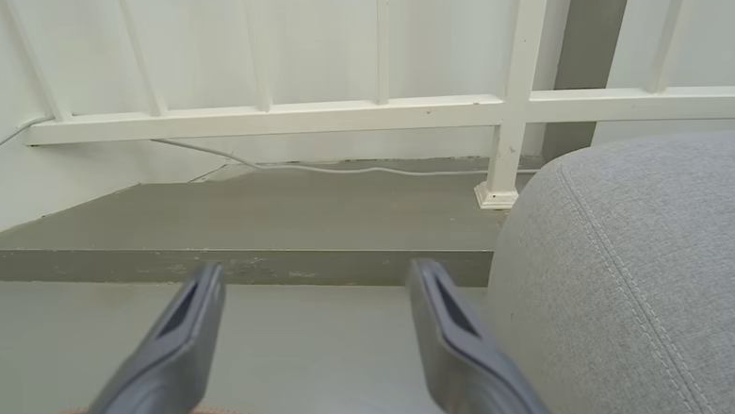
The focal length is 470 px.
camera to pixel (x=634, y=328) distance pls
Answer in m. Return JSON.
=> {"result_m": 0.282}
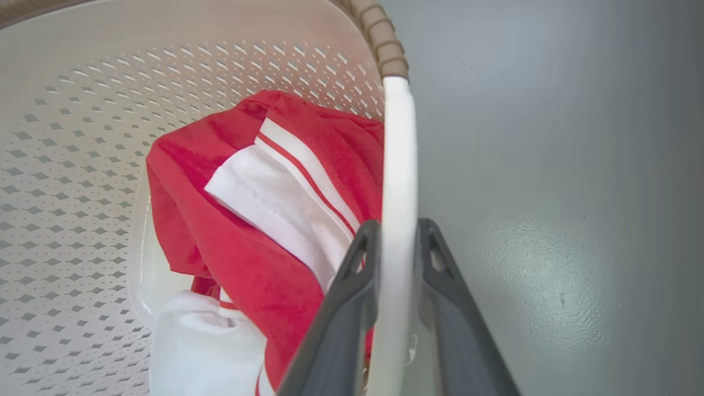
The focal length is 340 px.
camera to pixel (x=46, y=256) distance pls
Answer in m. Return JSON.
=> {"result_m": 0.261}
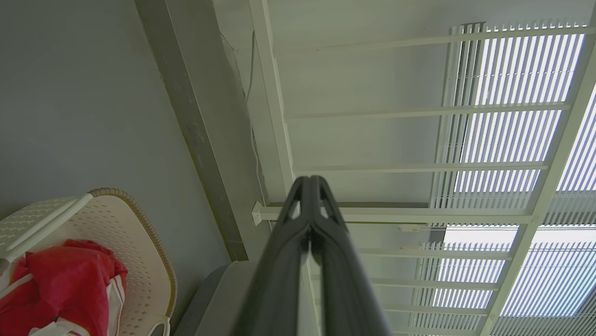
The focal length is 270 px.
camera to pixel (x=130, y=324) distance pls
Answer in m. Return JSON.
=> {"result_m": 0.455}
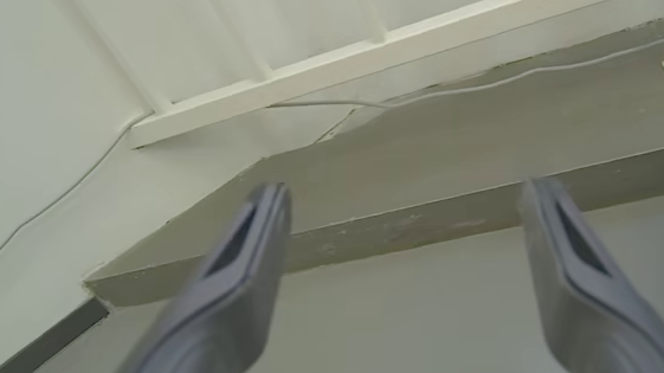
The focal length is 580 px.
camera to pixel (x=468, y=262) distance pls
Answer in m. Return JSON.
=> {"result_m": 0.769}
